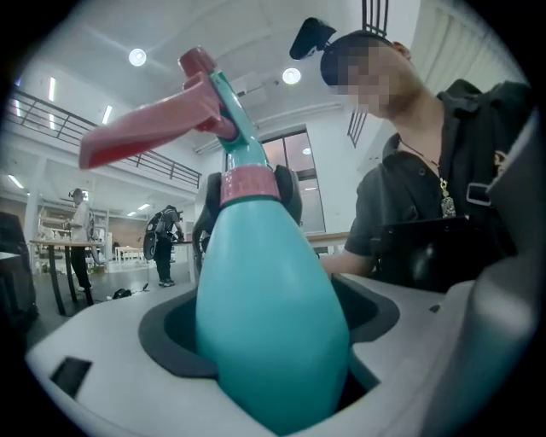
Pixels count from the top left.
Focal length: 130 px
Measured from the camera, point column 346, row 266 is 31 cm away.
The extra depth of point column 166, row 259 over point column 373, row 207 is 127 cm.
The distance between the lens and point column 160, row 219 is 150 cm.
